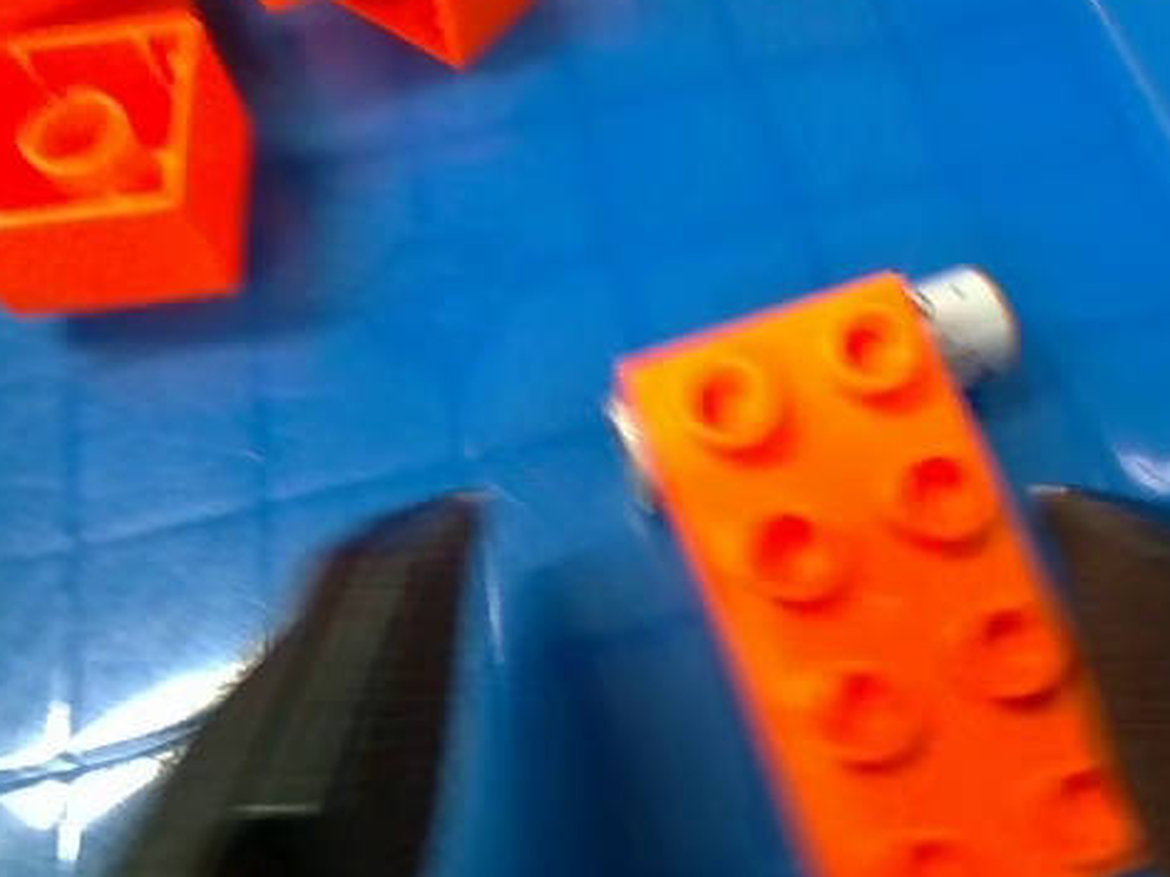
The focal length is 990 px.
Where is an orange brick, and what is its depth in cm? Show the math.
Pixel: (873, 609)
Endpoints: (738, 677), (1034, 554)
Size in the image = √((1034 − 738)² + (677 − 554)²) = 321 px
True size ≈ 3.1 cm
Depth = focal length × true size / size in the image = 990 × 3.1 / 321 = 9.6 cm
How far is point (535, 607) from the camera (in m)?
0.110
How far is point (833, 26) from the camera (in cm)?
14.9
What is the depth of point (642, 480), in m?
0.112
